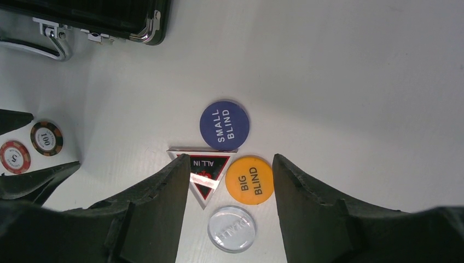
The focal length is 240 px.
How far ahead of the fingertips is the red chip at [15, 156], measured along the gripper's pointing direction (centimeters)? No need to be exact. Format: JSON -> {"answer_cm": 7}
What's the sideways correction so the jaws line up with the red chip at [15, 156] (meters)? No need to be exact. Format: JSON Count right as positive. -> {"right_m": -0.26}
